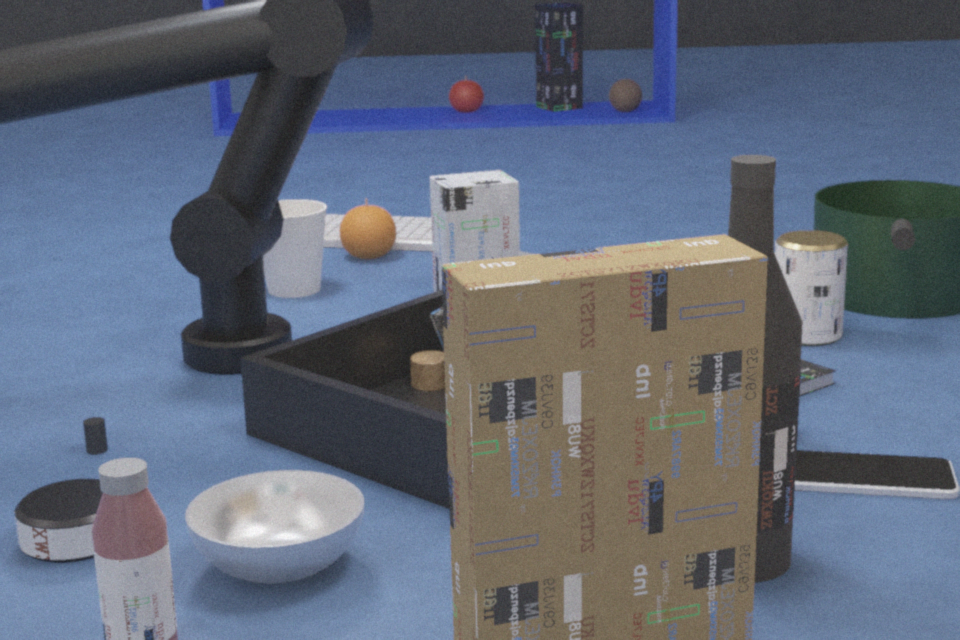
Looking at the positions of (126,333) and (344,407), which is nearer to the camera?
(344,407)

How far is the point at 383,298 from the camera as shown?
1707 mm

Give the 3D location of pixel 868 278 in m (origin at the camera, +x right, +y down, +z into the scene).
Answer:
(0.434, -0.046, 1.588)

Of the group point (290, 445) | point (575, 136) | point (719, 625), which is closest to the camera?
point (719, 625)

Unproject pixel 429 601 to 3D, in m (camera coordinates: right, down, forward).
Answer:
(-0.036, 0.199, 1.006)

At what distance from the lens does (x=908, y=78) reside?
324.9 cm

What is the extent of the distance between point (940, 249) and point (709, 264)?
32.15 inches

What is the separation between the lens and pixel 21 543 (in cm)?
108.3

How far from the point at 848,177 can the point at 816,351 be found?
2.839 ft

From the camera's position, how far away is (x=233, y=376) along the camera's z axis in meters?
1.459

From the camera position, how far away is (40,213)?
7.126 feet

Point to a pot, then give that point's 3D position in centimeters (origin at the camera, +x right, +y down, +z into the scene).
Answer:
(885, 267), at (44.9, -5.8, 157.5)

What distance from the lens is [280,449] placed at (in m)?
1.274

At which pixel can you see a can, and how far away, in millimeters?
(815, 281), 1479 millimeters

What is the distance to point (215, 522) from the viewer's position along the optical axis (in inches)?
42.51

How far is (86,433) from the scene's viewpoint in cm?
126.7

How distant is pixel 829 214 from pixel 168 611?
3.142 ft

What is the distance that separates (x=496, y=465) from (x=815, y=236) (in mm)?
780

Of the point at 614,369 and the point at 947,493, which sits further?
the point at 947,493
